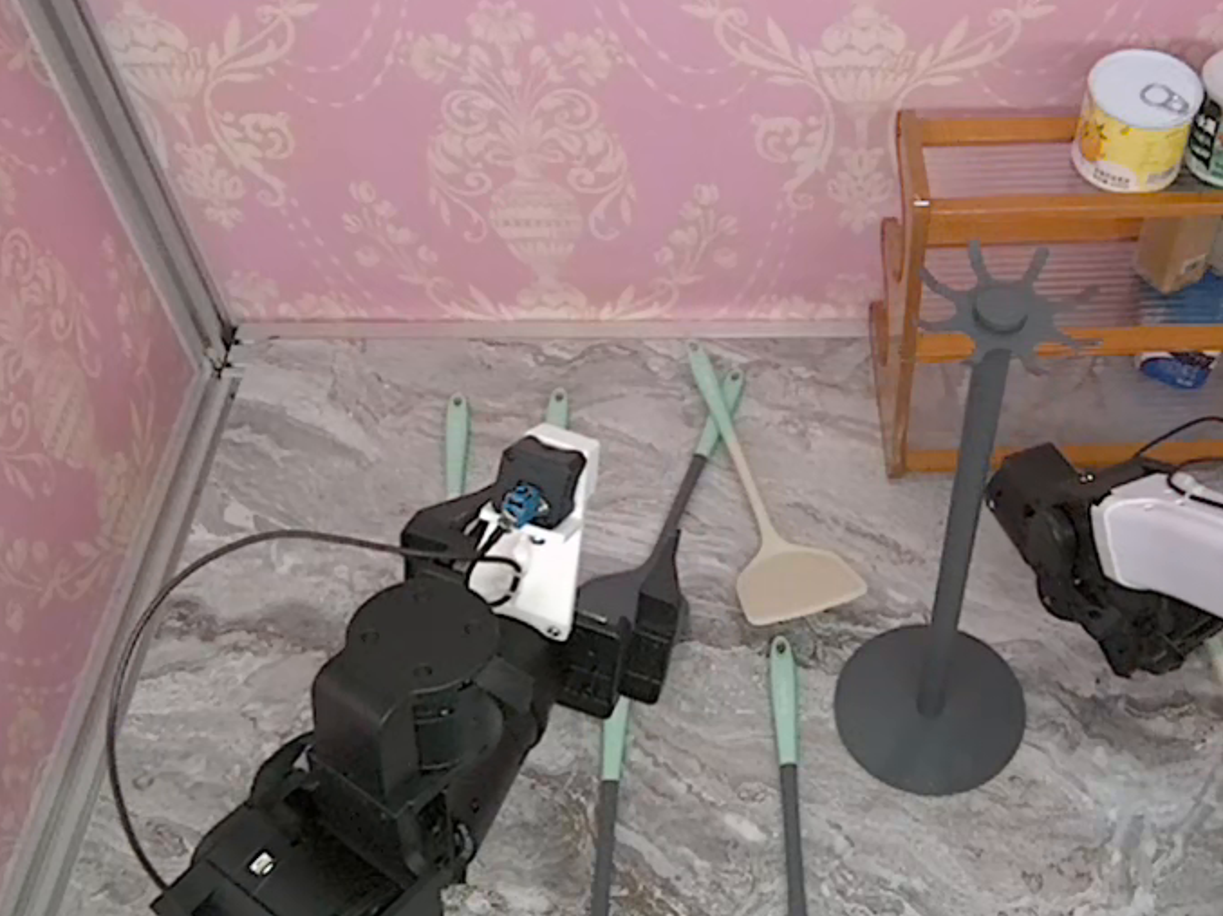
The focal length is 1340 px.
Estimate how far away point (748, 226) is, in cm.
117.6
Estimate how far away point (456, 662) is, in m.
0.501
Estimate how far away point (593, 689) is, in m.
0.637
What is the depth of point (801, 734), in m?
0.966
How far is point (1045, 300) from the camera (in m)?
0.684
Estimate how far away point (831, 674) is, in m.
1.009
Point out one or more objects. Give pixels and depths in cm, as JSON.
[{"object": "yellow pineapple can", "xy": [1131, 136], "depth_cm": 87.7}]
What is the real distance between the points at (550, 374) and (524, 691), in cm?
63.8
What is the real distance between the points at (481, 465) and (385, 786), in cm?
65.1
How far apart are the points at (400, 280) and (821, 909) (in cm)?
68.4
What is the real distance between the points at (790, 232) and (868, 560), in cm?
30.6
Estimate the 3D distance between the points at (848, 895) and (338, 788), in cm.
46.5
